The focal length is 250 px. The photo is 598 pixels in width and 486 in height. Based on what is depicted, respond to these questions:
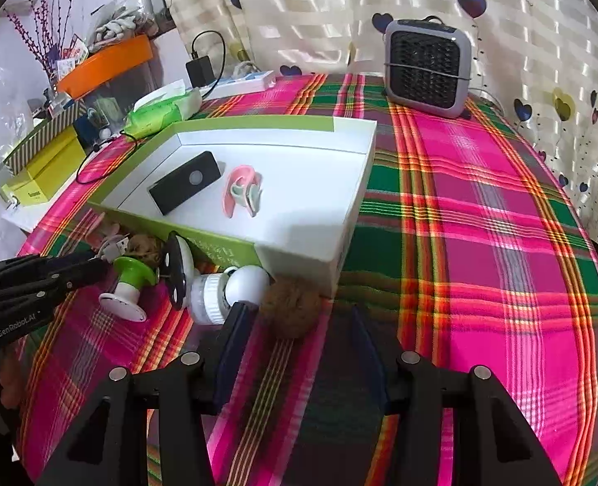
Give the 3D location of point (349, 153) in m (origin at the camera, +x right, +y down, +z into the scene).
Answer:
(0.047, -0.083, 0.222)

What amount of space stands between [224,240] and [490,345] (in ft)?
0.512

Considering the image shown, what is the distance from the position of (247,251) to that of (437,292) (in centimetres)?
10.8

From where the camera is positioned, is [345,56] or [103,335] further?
[345,56]

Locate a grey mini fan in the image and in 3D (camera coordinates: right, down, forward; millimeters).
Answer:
[427,67], at (163, -223, 236)

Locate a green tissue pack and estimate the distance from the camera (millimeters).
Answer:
(162, 113), 334 millimeters

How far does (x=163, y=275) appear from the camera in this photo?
14.5cm

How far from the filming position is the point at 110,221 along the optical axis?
17.7 centimetres

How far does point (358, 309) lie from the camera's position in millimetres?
107

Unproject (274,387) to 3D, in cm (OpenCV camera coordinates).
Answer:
(-1.2, 7.0, 10.9)

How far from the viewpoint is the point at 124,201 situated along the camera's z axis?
0.229 metres

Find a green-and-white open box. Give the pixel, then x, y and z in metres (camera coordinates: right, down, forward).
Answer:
(319,266), at (0.010, 0.011, 0.116)

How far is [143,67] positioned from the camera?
1.440 ft

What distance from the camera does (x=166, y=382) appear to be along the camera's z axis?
6.0cm

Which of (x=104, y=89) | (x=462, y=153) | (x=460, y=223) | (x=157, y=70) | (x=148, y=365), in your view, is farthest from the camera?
(x=157, y=70)

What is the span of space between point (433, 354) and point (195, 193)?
21.7 centimetres

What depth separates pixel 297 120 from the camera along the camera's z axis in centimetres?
21.6

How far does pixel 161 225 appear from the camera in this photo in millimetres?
143

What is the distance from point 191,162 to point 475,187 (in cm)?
25.0

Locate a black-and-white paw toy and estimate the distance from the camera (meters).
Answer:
(208, 286), 0.119 meters

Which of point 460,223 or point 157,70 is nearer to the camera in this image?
point 460,223

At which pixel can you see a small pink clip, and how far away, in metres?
(243, 191), 0.184 metres

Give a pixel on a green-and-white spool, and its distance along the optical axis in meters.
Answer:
(127, 284), 0.131 meters
